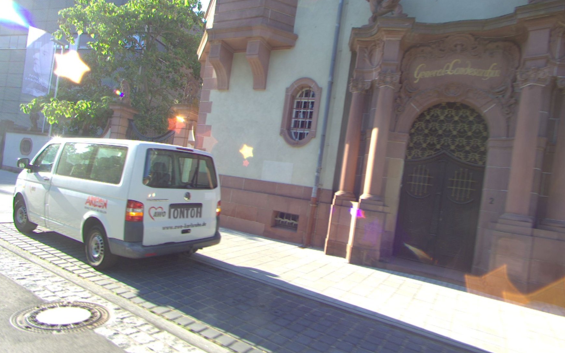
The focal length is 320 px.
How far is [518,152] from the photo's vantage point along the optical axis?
5870 mm

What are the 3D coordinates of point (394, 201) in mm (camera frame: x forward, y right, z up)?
(7425, 2628, -577)

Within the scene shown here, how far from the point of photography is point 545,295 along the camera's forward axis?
558 cm

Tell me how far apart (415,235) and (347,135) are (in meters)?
2.80

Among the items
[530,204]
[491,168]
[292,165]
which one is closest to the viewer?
[530,204]

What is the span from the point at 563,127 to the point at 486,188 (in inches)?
65.3

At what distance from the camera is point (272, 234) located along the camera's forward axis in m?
8.68

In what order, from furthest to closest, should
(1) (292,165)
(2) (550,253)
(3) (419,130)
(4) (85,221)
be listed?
(1) (292,165), (3) (419,130), (2) (550,253), (4) (85,221)

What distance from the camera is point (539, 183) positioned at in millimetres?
6146

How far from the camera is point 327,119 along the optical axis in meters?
8.33

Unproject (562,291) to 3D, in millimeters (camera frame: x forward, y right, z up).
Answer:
(5463, 4942, -1948)

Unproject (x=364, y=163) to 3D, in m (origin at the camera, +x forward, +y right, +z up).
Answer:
(7.57, 1.96, 0.29)

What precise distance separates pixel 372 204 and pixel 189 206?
383 cm

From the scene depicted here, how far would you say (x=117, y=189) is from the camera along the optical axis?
4.59 meters

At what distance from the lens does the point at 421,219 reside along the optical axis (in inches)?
294

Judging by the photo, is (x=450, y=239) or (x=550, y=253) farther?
(x=450, y=239)

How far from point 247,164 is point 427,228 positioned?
16.7 feet

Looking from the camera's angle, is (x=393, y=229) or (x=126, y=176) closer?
(x=126, y=176)

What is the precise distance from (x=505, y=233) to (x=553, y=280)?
1.15 metres

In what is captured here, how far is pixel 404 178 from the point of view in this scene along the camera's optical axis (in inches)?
307

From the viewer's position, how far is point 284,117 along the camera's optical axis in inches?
353

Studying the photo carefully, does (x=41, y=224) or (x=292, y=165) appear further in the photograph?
(x=292, y=165)

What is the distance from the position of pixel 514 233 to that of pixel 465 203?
147cm
